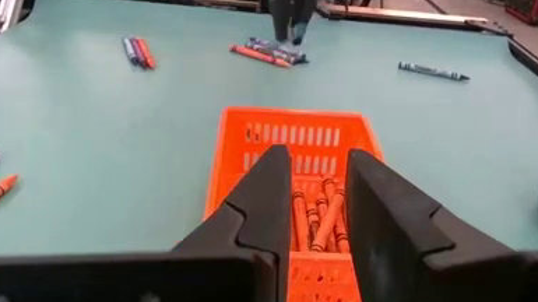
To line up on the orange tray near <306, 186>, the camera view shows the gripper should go down.
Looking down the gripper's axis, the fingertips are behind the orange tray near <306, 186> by 20.8 cm.
